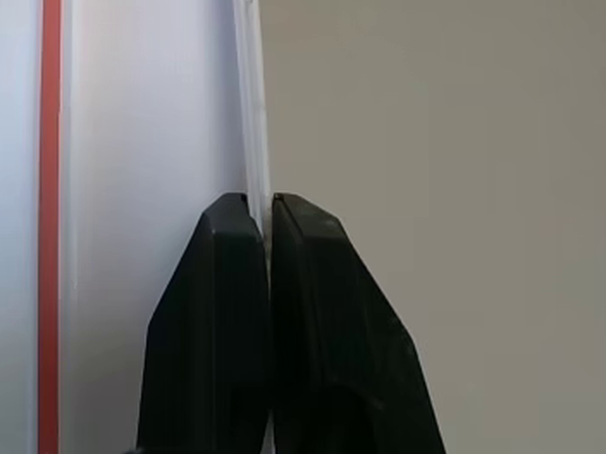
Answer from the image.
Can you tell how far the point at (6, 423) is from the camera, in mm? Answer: 145
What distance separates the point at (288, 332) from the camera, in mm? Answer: 96
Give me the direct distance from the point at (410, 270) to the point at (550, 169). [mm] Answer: 45
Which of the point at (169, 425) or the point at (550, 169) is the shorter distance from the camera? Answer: point at (169, 425)
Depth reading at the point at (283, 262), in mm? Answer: 107
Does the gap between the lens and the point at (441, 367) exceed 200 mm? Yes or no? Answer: no
